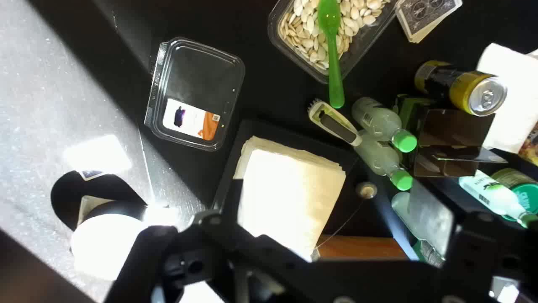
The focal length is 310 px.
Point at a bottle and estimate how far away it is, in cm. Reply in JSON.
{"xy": [376, 118], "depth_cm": 47.2}
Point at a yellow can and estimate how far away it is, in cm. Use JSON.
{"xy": [475, 91], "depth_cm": 41.6}
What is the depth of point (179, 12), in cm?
46.8
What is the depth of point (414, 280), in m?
0.087
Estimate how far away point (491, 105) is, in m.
0.427
